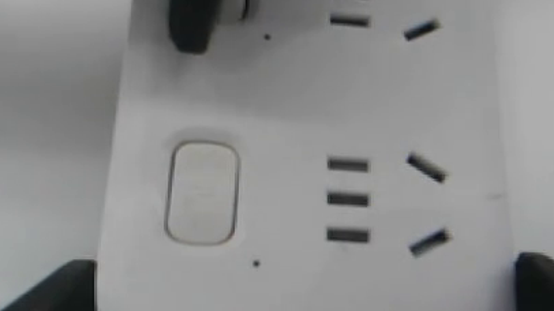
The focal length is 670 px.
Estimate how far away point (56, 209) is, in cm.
13.7
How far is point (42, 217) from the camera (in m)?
0.136
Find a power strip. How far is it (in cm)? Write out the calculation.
Location: (306, 235)
Edge pixels: (116, 130), (498, 130)
Size in the image = 498 - 116 = 382 px
Real size ~ 7.0 cm
Depth = focal length * real size / size in the image = 670 * 7.0 / 382 = 12.3 cm
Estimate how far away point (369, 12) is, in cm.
12.9
